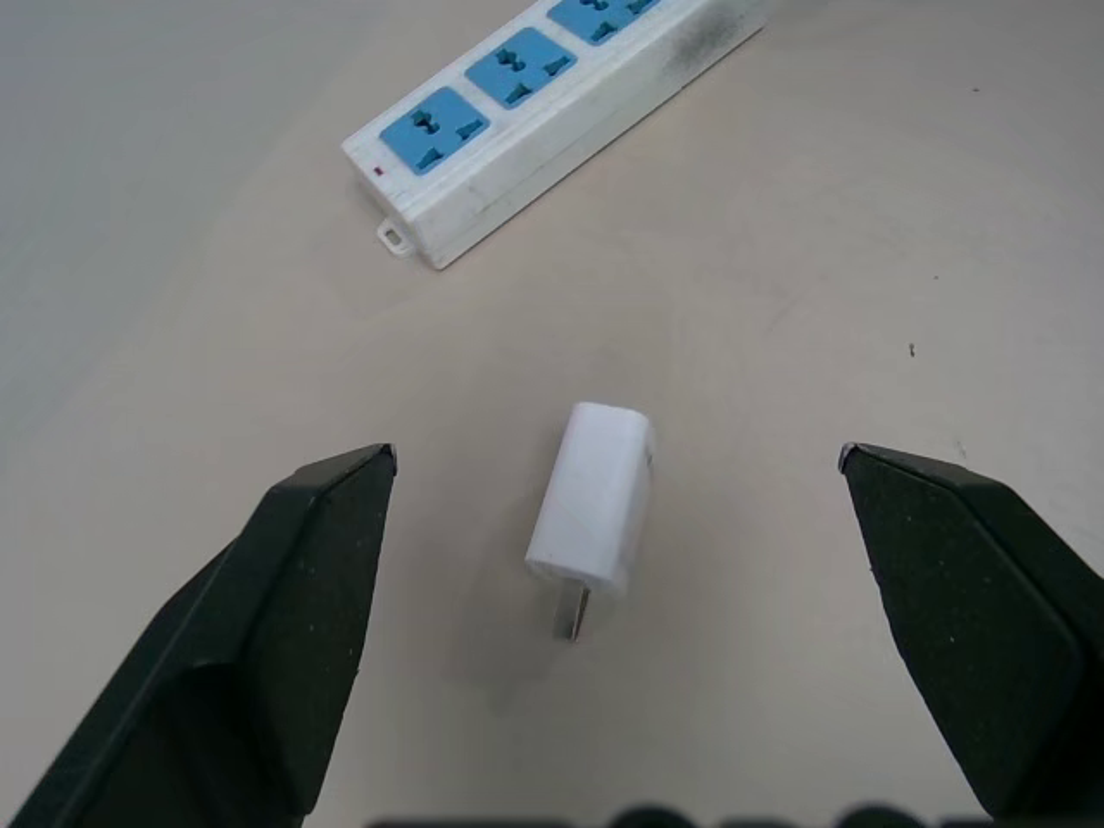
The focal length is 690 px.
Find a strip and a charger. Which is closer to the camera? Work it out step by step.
Strip: pixel (544, 112), depth ≈ 24.3 cm
Charger: pixel (595, 494), depth ≈ 17.0 cm
Compare the depths: 17.0 < 24.3
Closer: charger
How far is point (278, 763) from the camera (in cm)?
6.5
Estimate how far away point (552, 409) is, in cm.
21.9
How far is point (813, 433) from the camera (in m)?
0.197
